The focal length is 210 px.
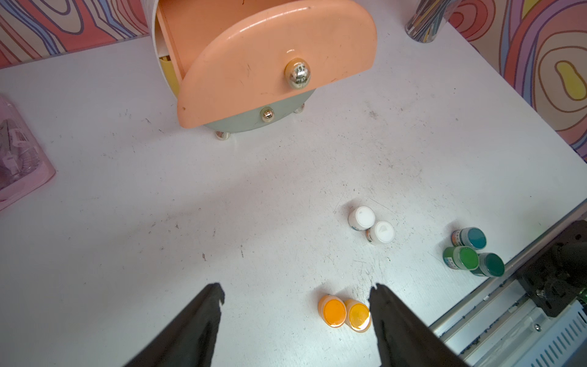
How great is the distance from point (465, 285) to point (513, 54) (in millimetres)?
605

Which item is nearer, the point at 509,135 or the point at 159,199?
the point at 159,199

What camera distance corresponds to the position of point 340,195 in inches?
14.38

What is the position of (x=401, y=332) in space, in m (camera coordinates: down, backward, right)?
(0.049, -0.070, 0.037)

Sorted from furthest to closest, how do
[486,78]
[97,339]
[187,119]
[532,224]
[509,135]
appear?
1. [486,78]
2. [509,135]
3. [532,224]
4. [97,339]
5. [187,119]

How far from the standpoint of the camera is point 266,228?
33.3cm

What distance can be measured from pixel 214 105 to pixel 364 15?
14.5 centimetres

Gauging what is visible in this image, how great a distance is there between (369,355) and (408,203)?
23.1 centimetres

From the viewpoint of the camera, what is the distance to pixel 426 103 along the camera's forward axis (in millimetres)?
463

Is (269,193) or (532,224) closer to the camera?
(269,193)

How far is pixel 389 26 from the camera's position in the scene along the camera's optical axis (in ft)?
1.791

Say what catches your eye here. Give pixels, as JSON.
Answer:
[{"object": "grey-green drawer", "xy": [254, 117]}]

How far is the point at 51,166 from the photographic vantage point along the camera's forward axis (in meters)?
0.329

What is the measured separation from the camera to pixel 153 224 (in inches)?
12.50

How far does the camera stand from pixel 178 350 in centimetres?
6.4

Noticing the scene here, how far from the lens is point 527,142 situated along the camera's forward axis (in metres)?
0.450

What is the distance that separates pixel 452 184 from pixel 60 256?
650mm

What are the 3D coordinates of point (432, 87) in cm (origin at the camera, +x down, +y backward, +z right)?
(-20.4, -48.3, 32.3)
